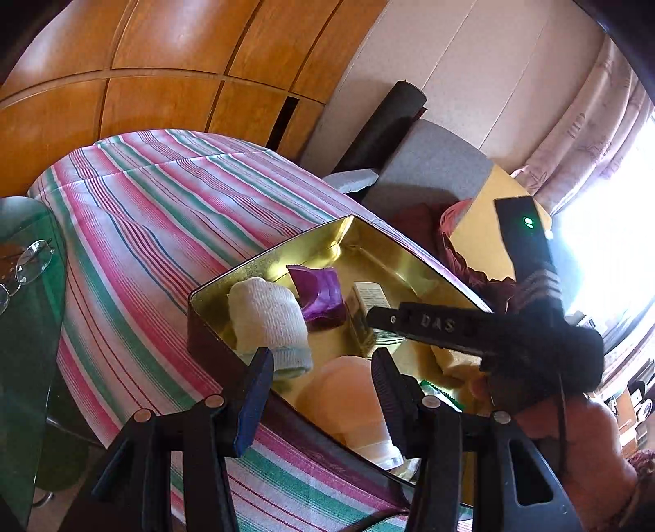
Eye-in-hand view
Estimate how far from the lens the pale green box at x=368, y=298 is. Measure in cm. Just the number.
23.7
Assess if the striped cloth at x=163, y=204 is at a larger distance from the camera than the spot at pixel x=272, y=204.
No.
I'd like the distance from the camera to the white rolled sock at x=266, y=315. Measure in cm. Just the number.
16.3
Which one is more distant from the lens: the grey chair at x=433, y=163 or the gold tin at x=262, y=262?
grey chair
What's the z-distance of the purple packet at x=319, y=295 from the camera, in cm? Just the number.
22.3
